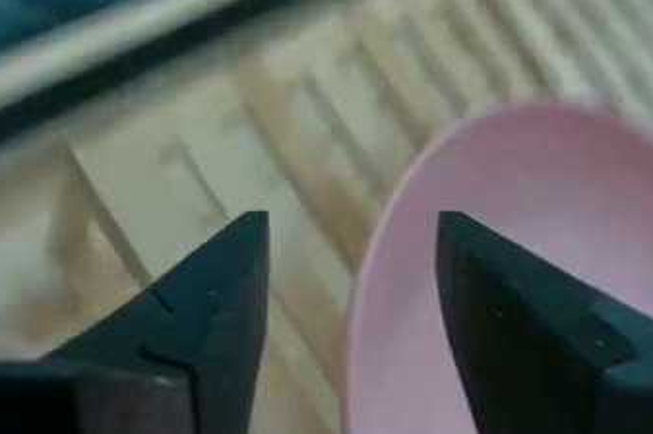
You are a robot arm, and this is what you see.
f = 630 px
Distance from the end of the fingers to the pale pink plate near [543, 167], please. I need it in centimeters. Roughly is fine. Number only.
15
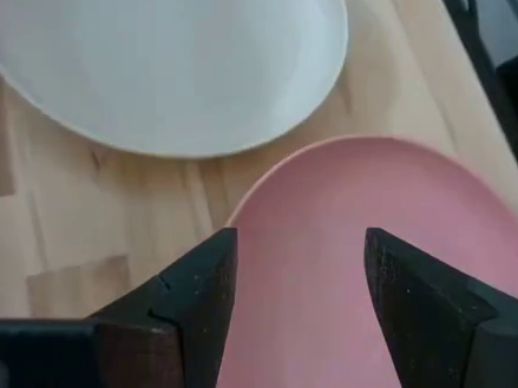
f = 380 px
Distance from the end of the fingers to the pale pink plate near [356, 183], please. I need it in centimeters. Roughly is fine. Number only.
13
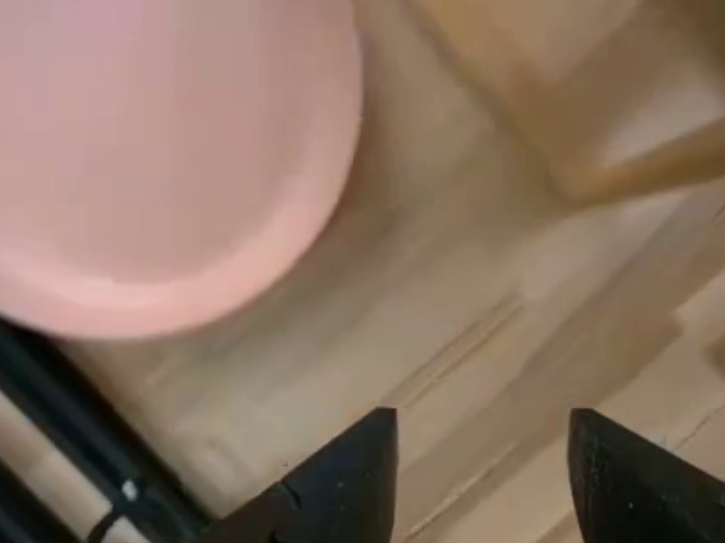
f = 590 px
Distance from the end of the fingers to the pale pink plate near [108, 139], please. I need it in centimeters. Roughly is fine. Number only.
23
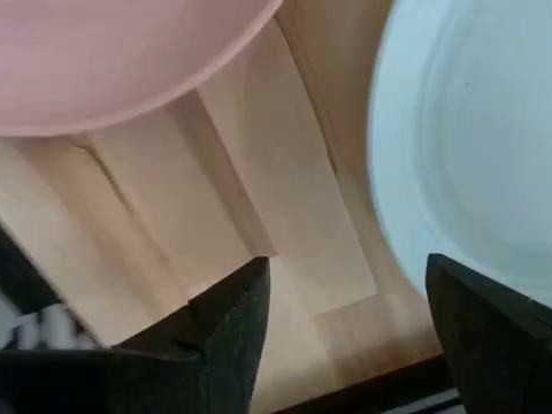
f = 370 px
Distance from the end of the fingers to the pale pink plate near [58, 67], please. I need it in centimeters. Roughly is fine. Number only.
11
